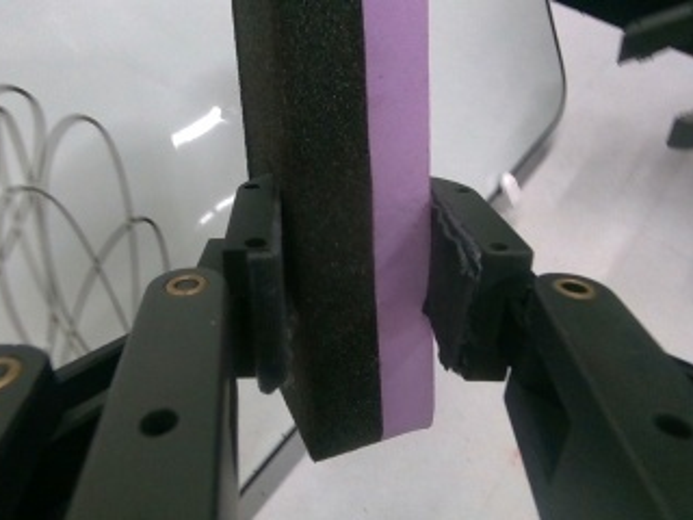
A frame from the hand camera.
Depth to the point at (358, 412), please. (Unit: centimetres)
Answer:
10.9cm
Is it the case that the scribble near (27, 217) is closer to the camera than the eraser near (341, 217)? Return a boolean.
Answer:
false
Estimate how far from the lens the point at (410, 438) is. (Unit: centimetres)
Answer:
23.5cm
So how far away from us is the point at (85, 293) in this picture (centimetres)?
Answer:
14.6cm
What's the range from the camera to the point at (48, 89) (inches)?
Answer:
5.3in
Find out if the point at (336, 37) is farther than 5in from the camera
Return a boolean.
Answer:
false
